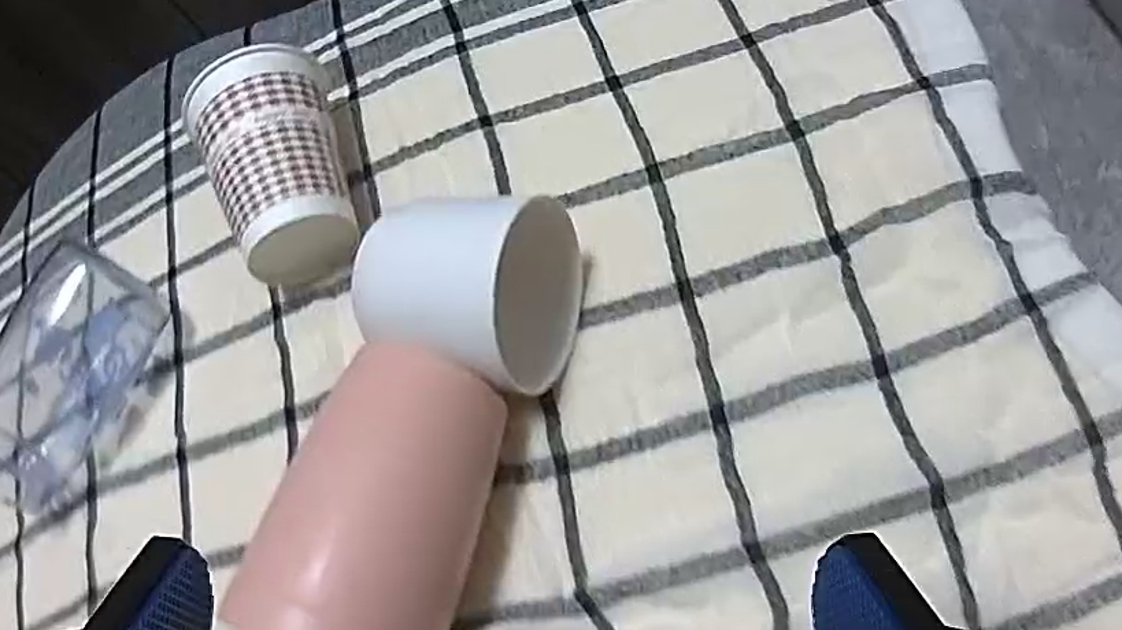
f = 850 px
Which object, the paper cup near [259, 115] or the white cup near [480, 282], has more distance to the camera? -> The paper cup.
What is the maximum extent of the white cup near [480, 282]? -> 8.3 cm.
How about the white cup near [480, 282], does it exceed 10 cm across? True or false? -> False.
If you stretched a string from the white cup near [480, 282] straight to the paper cup near [259, 115], how long would it be? -> 15.2 cm.
Work out how far the smooth pink cup near [350, 578] is from the camera's viewpoint. -> 23.8 cm.
